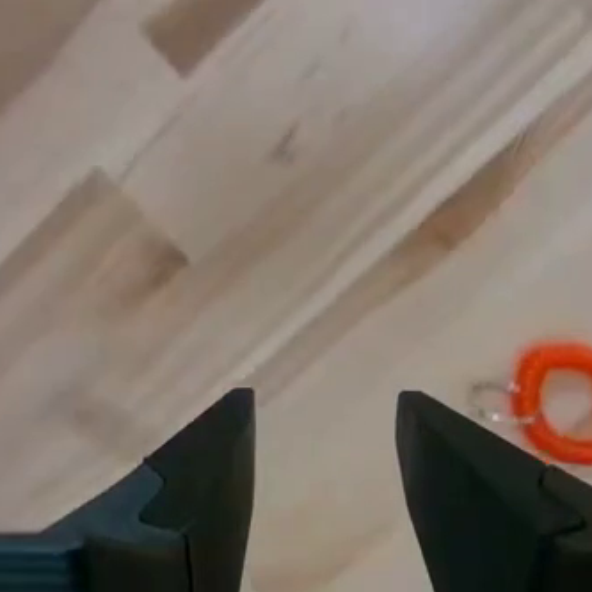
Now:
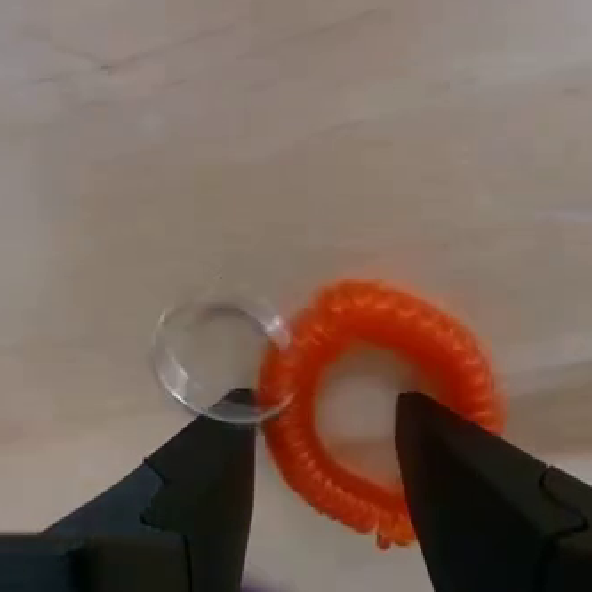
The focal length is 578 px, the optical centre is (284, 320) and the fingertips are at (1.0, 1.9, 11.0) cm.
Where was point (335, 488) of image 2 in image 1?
[568, 446]
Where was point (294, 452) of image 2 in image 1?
[538, 435]
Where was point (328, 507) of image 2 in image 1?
[564, 456]
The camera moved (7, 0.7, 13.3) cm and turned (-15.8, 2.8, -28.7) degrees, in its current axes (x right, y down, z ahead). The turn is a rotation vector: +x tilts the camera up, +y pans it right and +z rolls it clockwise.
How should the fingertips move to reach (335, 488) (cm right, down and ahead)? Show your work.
Match in image 1: (568, 446)
Lens distortion: small
With the camera's turn undone = (568, 446) rotated by (15.8, -2.8, 28.7) degrees = (471, 396)
Disparity in x = 471 - 335 = 136 px
Pixels from centre = 471 - 284 = 187 px
Depth = (focal length × move right - pixels from centre × move ahead) / disparity = (578 × 7 - 187 × 13.3) / 136 = (4046 - 2487.1) / 136 = 1558.9 / 136 = 11.5 cm
Right of the camera = (x - centre x) × depth / focal length = (335 - 284) × 11.5 / 578 = 1.0 cm
Down from the camera = (y - centre y) × depth / focal length = (488 - 320) × 11.5 / 578 = 3.3 cm
From the fingertips = (right, down, depth) - fingertips = (1.0, 3.3, 11.5) - (1.0, 1.9, 11.0) = (0.0, 1.4, 0.5) cm
Between the fingers? maybe
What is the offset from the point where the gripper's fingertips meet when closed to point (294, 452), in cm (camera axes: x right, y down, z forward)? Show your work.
Match in image 1: (538, 435)
Lens distortion: small
With the camera's turn undone = (538, 435) rotated by (15.8, -2.8, 28.7) degrees = (453, 374)
Disparity in x = 453 - 294 = 159 px
Pixels from centre = 453 - 284 = 169 px
Depth = (focal length × move right - pixels from centre × move ahead) / disparity = (578 × 7 - 169 × 13.3) / 159 = (4046 - 2247.7) / 159 = 1798.3 / 159 = 11.3 cm
Right of the camera = (x - centre x) × depth / focal length = (294 - 284) × 11.3 / 578 = 0.2 cm
Down from the camera = (y - centre y) × depth / focal length = (452 - 320) × 11.3 / 578 = 2.6 cm
From the fingertips = (right, down, depth) - fingertips = (0.2, 2.6, 11.3) - (1.0, 1.9, 11.0) = (-0.8, 0.7, 0.3) cm
Between the fingers? yes
